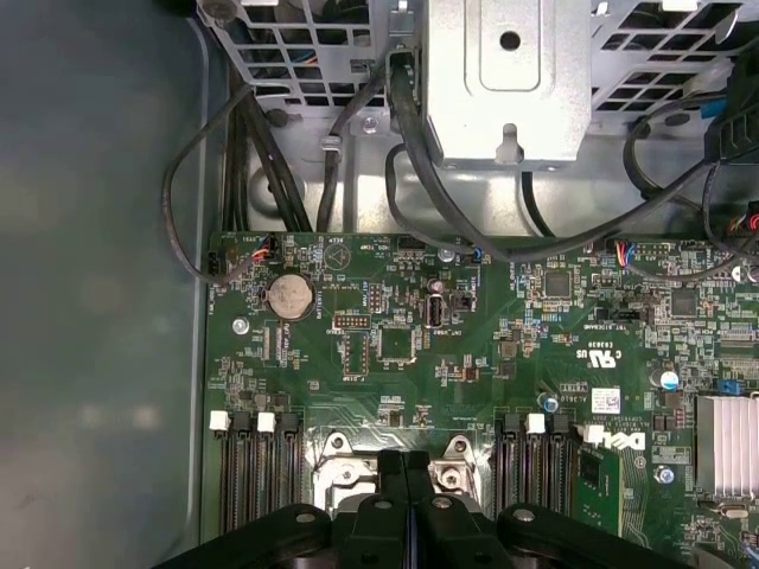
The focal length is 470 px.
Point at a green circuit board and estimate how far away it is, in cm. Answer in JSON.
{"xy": [375, 340], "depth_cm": 21.7}
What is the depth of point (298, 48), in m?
0.18
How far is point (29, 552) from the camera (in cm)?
11.5
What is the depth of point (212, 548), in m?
0.09
